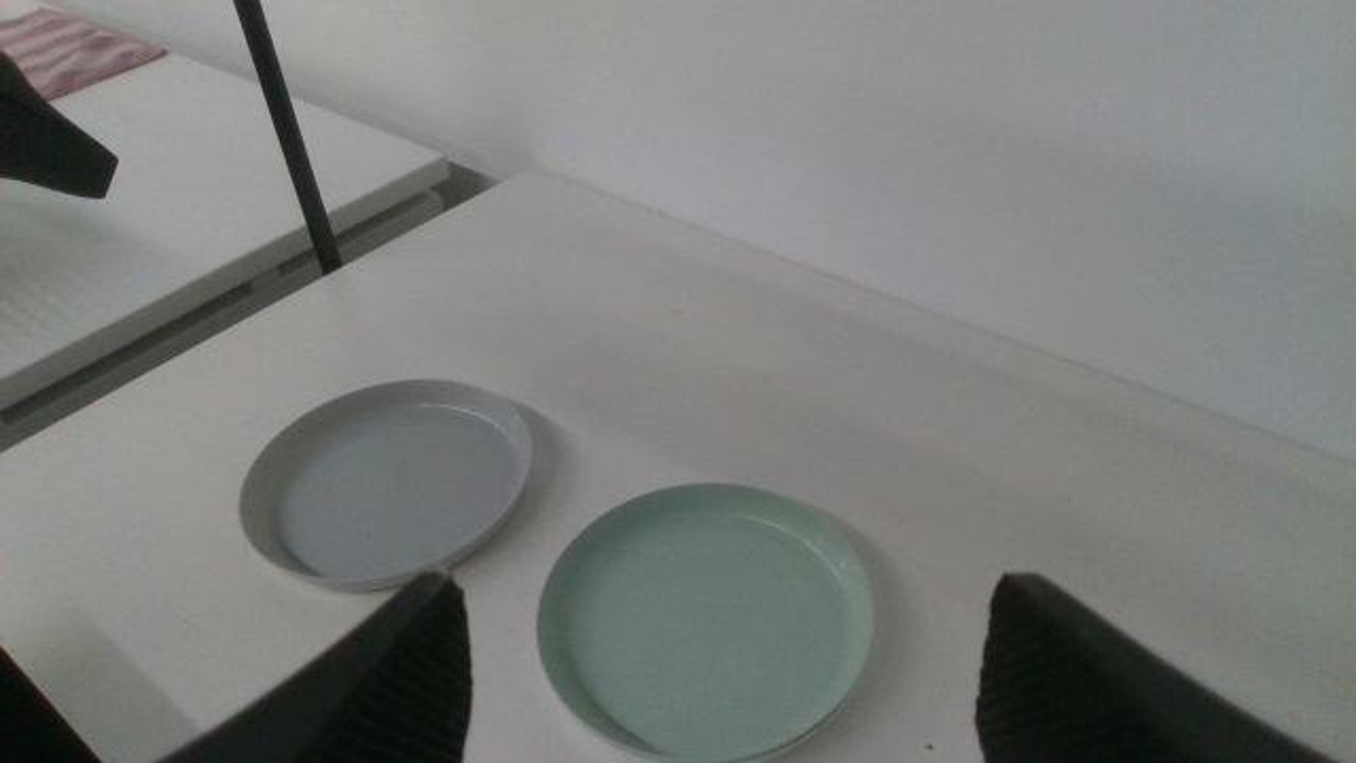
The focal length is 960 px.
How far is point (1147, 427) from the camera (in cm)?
63.8
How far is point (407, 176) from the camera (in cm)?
102.1
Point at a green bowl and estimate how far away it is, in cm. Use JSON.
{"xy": [706, 615], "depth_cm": 54.0}
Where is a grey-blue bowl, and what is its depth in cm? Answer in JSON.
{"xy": [393, 477], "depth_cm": 64.6}
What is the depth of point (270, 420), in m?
0.70
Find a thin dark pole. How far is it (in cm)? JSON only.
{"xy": [287, 128], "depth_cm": 79.9}
